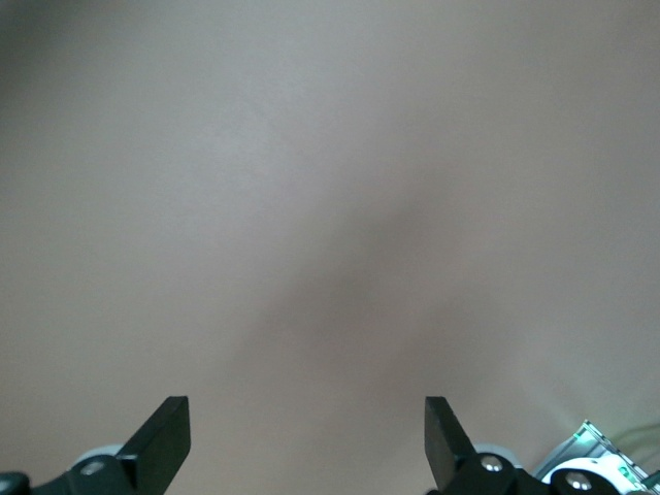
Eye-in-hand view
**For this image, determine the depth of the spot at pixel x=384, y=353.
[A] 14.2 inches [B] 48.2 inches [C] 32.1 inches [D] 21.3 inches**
[D] 21.3 inches

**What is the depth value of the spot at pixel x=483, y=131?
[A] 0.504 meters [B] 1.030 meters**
[A] 0.504 meters

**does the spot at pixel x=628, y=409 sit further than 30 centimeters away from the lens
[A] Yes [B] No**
[A] Yes

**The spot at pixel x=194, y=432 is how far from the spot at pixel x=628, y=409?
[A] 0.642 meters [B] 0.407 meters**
[A] 0.642 meters

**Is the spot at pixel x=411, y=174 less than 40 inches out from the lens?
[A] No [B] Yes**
[B] Yes

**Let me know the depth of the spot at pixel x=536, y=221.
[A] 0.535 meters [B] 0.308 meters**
[A] 0.535 meters

